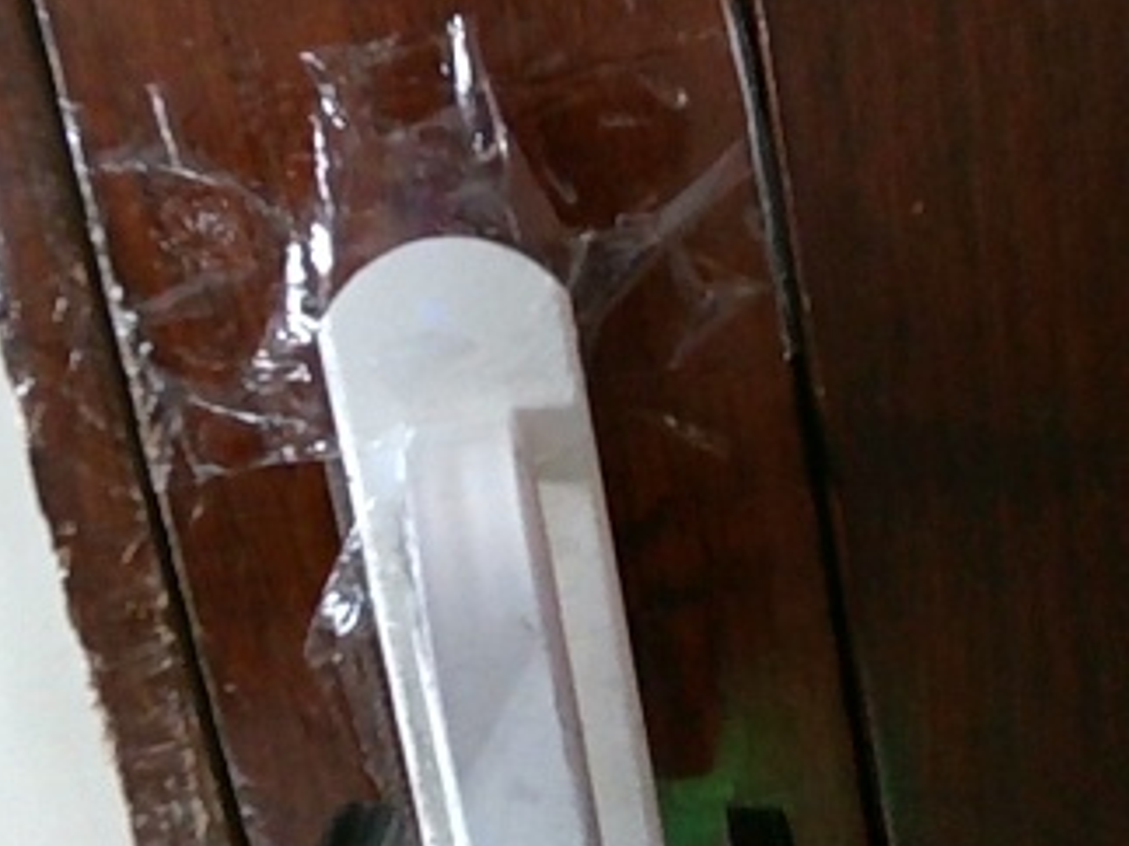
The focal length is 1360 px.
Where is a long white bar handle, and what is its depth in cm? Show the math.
Pixel: (501, 704)
Edge pixels: (403, 741), (638, 701)
Apparent span = sqrt((638 - 403)^2 + (741 - 701)^2) = 238 px
True span ≈ 2.6 cm
Depth = focal length * true span / apparent span = 1360 * 2.6 / 238 = 14.9 cm
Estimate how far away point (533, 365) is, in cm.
15.3
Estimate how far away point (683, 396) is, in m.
0.17
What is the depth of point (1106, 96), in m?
0.17
